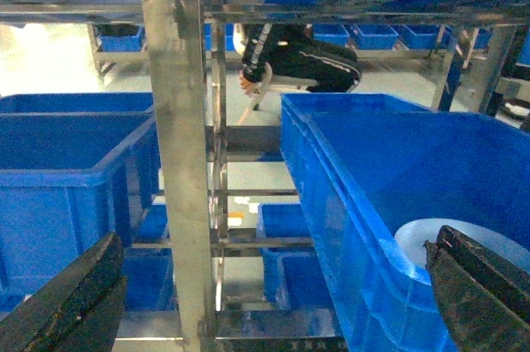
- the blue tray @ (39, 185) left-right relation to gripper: Left
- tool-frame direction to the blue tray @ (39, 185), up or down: Down
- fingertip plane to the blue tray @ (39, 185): 0.267 m
